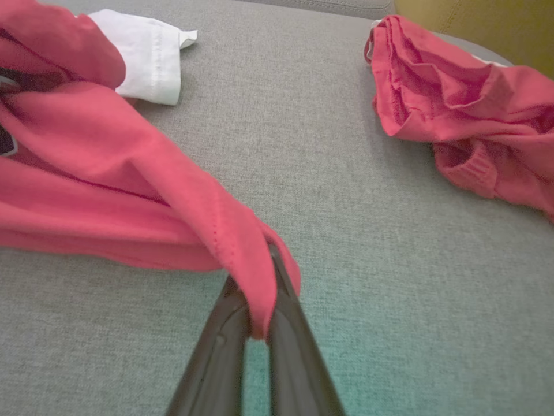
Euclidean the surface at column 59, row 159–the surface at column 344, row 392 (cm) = 15.6
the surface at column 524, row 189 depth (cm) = 17.6
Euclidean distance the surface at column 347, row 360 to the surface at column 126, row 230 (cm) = 11.0
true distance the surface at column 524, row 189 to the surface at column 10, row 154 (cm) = 27.9
